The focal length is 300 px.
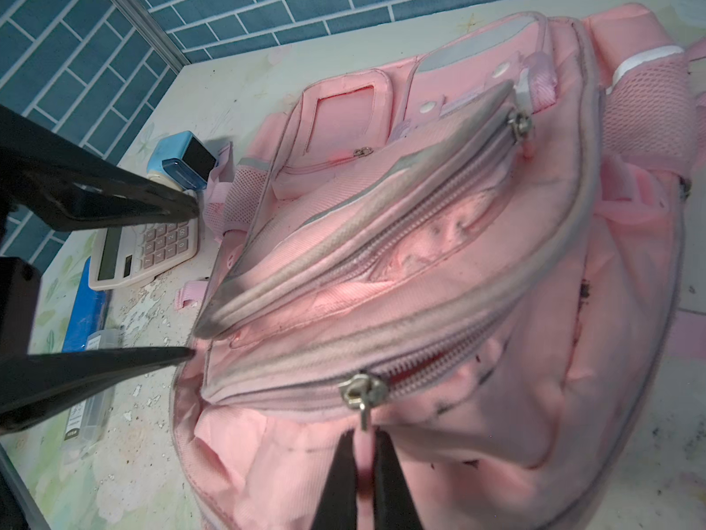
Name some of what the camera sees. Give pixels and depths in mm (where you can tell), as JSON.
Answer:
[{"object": "main zipper slider", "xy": [361, 394]}, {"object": "light blue pencil sharpener", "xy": [182, 156], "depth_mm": 422}, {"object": "label", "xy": [75, 420], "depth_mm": 339}, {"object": "white calculator", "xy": [145, 247], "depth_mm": 422}]

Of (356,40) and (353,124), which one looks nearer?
(353,124)

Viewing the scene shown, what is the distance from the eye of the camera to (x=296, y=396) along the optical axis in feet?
0.353

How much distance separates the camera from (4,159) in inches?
4.68

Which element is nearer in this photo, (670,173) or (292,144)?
(670,173)

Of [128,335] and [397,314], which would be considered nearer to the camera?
[397,314]

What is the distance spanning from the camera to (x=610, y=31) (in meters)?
0.207

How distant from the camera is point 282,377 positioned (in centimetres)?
10.7

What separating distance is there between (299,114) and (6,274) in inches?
11.24

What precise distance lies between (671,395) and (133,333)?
20.77 inches

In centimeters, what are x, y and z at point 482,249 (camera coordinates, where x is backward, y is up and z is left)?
(-10.0, 0.5, -4.4)

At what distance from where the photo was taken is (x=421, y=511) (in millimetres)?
96

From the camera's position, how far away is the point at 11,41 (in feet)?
1.751

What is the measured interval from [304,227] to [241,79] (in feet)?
1.911

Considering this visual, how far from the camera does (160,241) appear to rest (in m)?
0.420

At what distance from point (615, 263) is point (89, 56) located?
2.934 feet

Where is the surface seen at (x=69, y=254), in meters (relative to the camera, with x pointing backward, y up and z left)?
(-0.560, 0.018, 0.524)

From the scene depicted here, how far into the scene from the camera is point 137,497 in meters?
0.288
